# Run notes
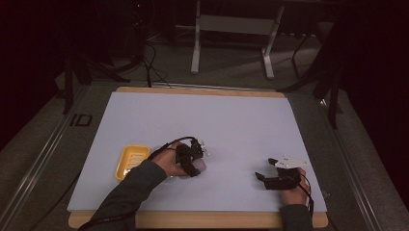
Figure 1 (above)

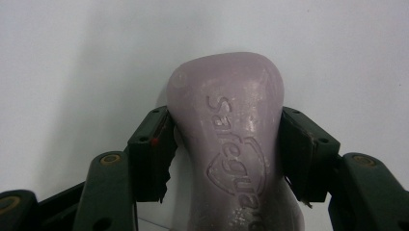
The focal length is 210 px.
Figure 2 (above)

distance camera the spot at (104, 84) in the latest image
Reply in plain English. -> The camera is separated from the spot at (104, 84) in the latest image by 0.115 meters.
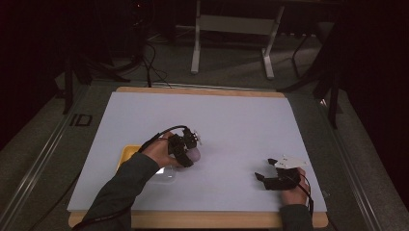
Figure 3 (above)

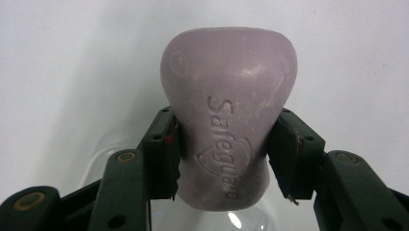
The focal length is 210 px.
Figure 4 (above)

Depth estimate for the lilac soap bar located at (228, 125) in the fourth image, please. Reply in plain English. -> Measured from the camera, the lilac soap bar located at (228, 125) in the fourth image is 0.080 meters away.
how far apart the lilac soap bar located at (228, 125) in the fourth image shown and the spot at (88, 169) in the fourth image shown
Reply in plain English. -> The distance of the lilac soap bar located at (228, 125) in the fourth image shown from the spot at (88, 169) in the fourth image shown is about 0.127 meters.
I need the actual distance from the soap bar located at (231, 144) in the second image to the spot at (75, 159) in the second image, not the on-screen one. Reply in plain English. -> A straight line from the soap bar located at (231, 144) in the second image to the spot at (75, 159) in the second image would be 0.092 meters long.
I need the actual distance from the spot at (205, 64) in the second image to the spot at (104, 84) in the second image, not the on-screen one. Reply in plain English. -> The 3D distance between the spot at (205, 64) in the second image and the spot at (104, 84) in the second image comes to 0.064 meters.
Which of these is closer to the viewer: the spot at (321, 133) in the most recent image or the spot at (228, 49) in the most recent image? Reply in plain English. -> Of the spot at (321, 133) in the most recent image and the spot at (228, 49) in the most recent image, the camera is closer to the spot at (228, 49) in the most recent image.
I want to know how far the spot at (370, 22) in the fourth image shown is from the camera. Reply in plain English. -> The spot at (370, 22) in the fourth image shown sits 0.146 meters from the camera.
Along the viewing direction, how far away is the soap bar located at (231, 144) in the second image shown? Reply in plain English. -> Along the camera's viewing axis, the soap bar located at (231, 144) in the second image shown is 0.076 meters out.
